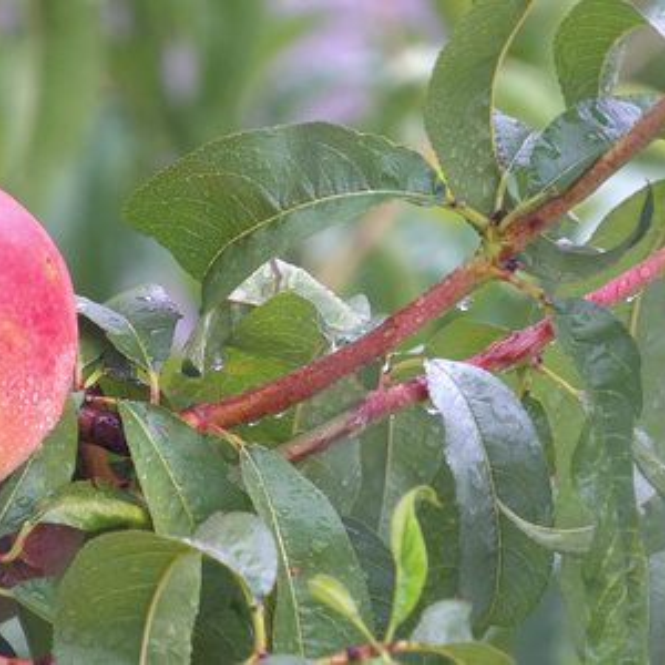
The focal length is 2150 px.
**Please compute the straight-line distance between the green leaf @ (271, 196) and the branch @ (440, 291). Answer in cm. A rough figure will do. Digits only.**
4

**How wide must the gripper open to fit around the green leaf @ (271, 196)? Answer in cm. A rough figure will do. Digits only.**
3

